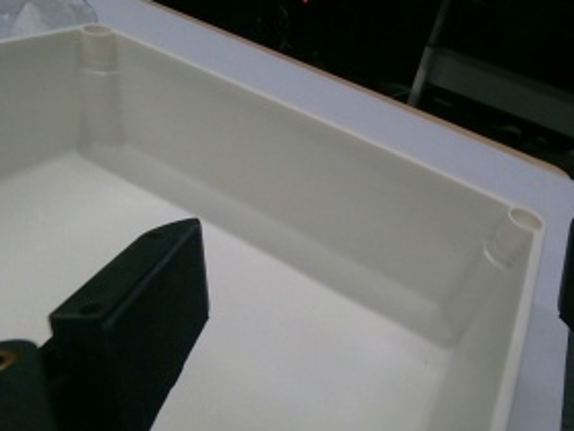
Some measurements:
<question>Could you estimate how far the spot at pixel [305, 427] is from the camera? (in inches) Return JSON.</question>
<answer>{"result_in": 7.7}</answer>
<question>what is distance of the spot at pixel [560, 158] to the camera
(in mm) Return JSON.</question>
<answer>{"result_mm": 1955}</answer>
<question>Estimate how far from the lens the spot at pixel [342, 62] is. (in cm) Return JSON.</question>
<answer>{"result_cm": 200.0}</answer>
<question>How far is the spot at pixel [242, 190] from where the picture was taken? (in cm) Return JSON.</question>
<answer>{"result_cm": 29.8}</answer>
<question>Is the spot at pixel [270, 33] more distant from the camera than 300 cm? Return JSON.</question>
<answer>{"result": false}</answer>
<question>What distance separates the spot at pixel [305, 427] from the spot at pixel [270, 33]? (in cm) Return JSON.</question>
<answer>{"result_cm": 212.7}</answer>
